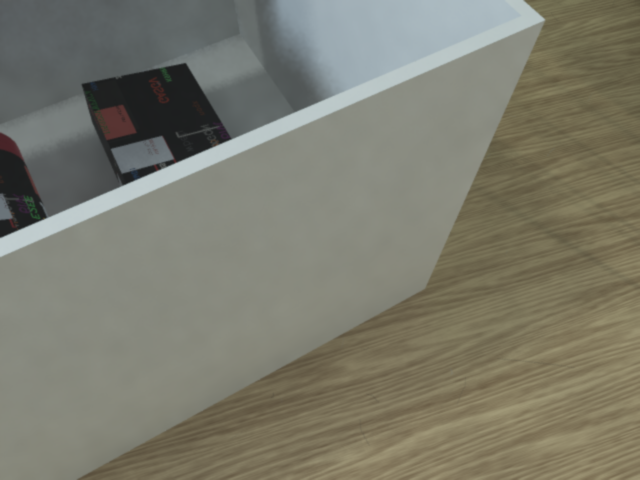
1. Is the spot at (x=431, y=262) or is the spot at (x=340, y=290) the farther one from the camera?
The spot at (x=431, y=262) lies farther out.
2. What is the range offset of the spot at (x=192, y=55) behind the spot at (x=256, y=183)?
It's 0.308 m deeper.
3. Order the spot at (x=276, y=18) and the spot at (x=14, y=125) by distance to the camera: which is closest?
Closer: the spot at (x=276, y=18)
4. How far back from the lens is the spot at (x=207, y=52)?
Estimated at 0.461 m.
